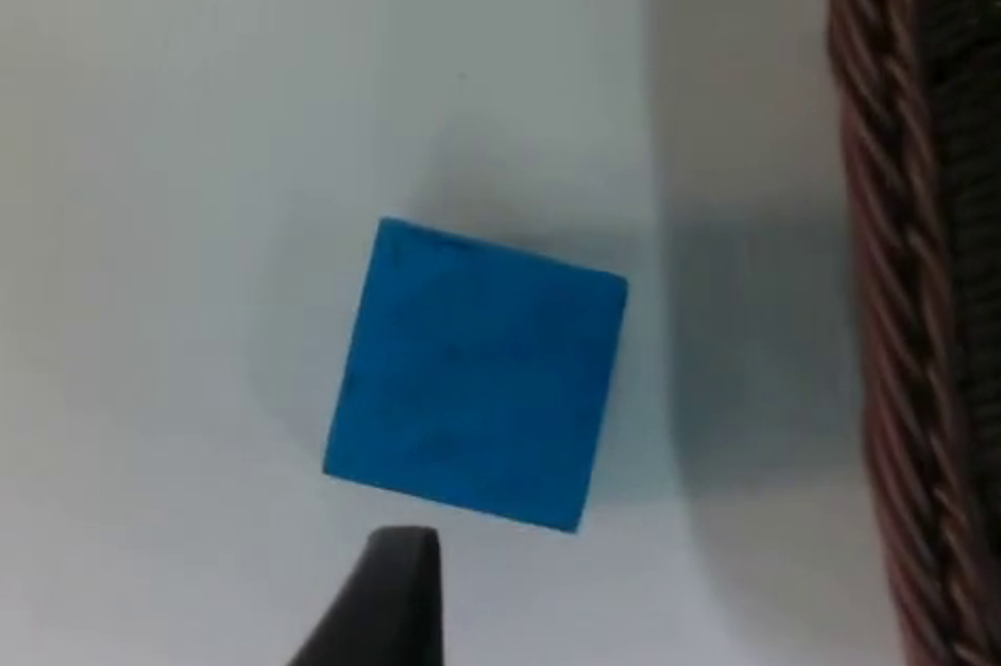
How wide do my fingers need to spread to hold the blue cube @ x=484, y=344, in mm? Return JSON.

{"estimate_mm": 47}

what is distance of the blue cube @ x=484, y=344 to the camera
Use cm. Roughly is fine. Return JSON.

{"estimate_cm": 24}

